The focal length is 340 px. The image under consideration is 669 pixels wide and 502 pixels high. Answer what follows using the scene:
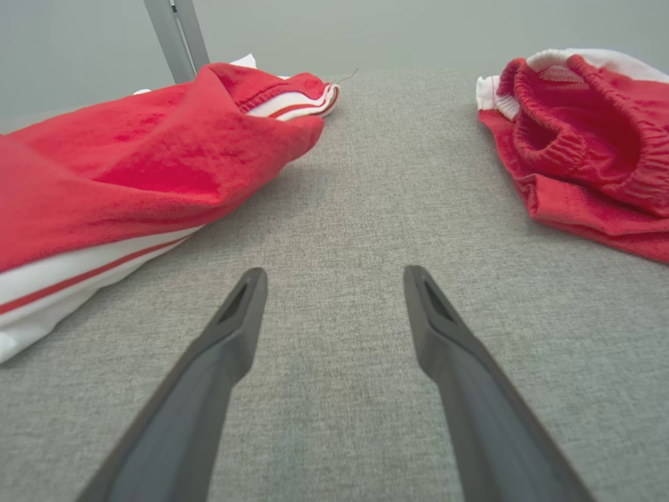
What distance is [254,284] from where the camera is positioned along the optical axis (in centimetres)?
9.7

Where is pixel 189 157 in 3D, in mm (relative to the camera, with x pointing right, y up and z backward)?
(-65, 42, -151)

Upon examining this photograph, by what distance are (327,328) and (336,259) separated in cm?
3.5

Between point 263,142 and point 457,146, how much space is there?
12.8cm

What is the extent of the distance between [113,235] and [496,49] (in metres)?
0.726

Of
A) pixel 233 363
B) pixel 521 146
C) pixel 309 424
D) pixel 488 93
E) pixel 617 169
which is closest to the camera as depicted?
pixel 233 363

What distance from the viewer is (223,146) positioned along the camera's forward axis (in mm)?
154

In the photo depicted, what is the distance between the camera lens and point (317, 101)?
0.241m

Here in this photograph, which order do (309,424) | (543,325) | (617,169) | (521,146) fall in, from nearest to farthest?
(309,424) → (543,325) → (617,169) → (521,146)

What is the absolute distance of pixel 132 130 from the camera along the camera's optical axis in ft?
0.709

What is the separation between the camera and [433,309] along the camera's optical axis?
88 mm

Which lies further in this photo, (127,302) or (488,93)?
(488,93)

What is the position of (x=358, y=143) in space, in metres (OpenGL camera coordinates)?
(0.016, 0.071, -0.228)

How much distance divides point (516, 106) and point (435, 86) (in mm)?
92

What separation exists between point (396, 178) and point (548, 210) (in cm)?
7.8

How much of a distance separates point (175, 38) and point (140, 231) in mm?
587

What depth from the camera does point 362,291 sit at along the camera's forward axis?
0.150 m

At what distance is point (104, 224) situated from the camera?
0.135 metres

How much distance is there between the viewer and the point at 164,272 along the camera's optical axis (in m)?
0.159

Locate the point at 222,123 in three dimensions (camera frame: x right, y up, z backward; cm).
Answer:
(-5.0, 5.7, -15.2)

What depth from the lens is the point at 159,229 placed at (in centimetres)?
14.6

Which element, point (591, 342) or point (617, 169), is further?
point (617, 169)

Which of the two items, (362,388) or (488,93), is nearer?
(362,388)
